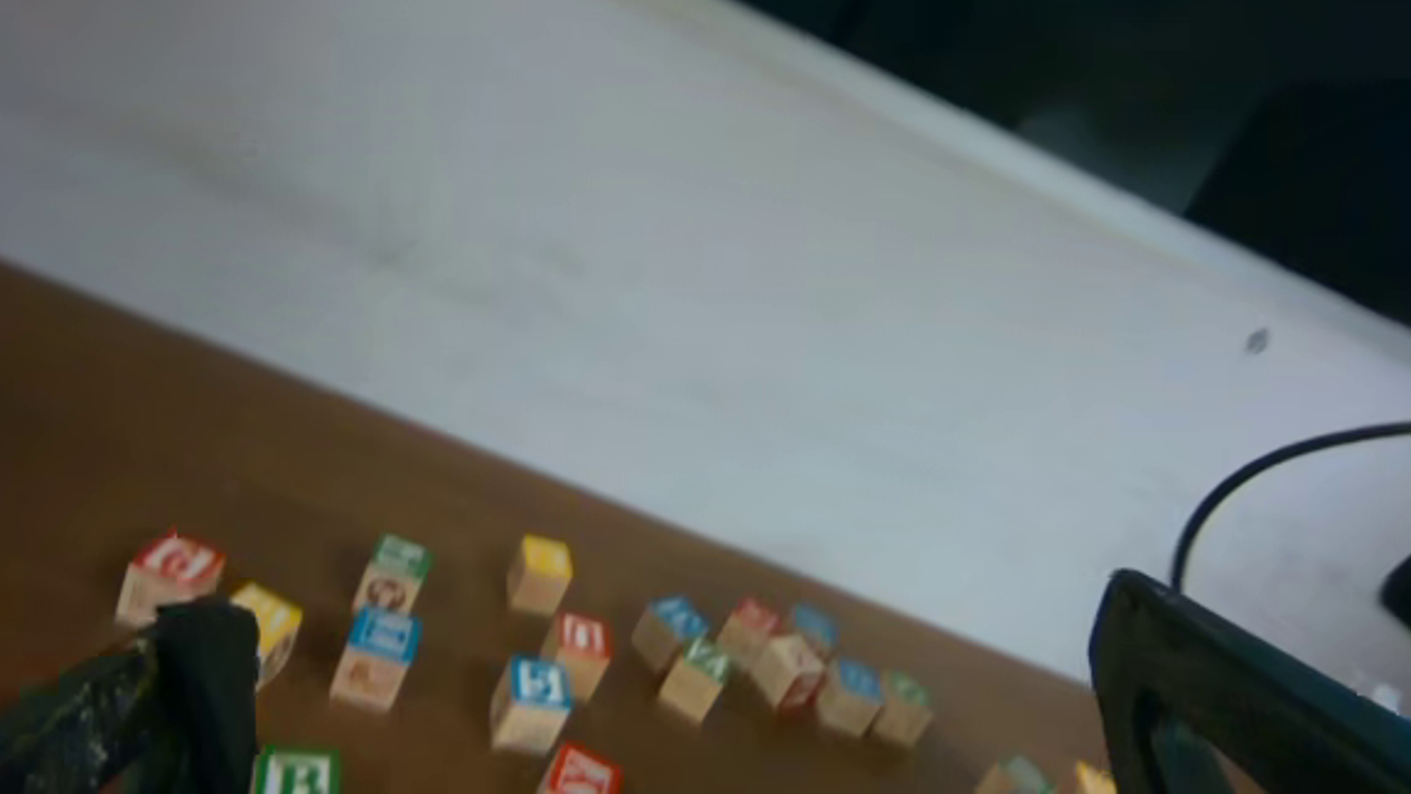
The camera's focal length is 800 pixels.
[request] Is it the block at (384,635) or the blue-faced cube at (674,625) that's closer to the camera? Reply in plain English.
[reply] Out of the block at (384,635) and the blue-faced cube at (674,625), closest to the camera is the block.
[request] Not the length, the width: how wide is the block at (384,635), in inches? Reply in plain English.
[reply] The block at (384,635) has a width of 1.2 in.
